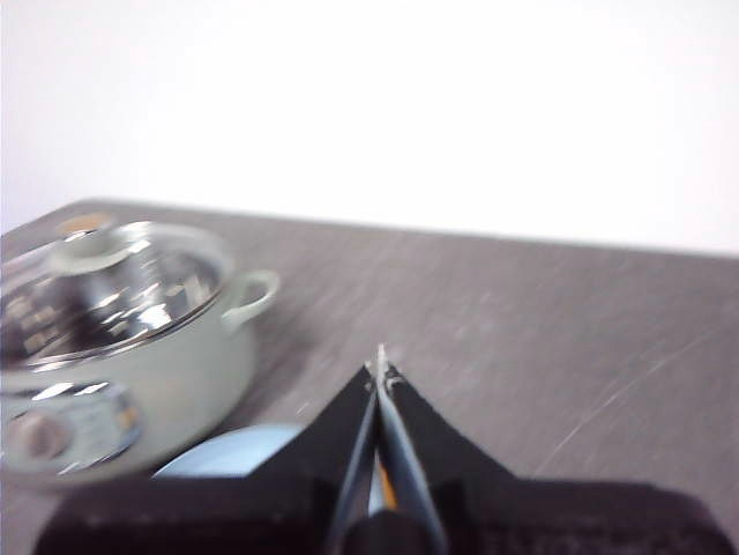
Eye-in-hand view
Prompt: Please report the distance between the lens and the plate at pixel (231, 453).
Response: Measured from the camera, the plate at pixel (231, 453) is 441 mm away.

Prompt: What distance separates the plate at pixel (231, 453) from the steamer at pixel (114, 347)?
Response: The 3D distance between the plate at pixel (231, 453) and the steamer at pixel (114, 347) comes to 133 mm.

Prompt: The point at (610, 60) closer than the steamer at pixel (114, 347)? (yes/no)
Response: No

Prompt: Check whether the distance from the camera to the point at (350, 222) exceeds 2000 mm. (yes/no)
Response: No

Prompt: Tell me the distance between the camera and the point at (397, 531).
Response: From the look of it, the point at (397, 531) is 89 mm from the camera.

